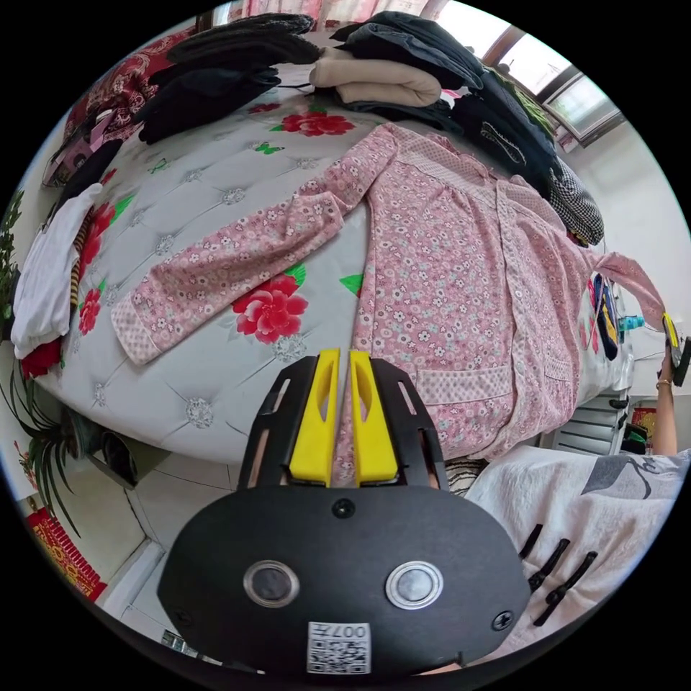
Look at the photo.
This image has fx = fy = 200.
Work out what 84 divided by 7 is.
84 divided by 7 is 12.

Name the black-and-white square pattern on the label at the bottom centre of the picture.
A QR code

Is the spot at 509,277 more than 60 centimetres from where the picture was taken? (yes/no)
No

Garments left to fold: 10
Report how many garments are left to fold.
There are 10 garments left to fold.

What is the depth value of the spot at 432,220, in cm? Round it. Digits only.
22

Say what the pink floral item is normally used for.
Wearing on the upper body

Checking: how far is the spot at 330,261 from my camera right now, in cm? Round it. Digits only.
20

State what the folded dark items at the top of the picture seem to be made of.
Fabric

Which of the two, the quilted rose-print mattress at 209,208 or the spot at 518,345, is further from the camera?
spot at 518,345

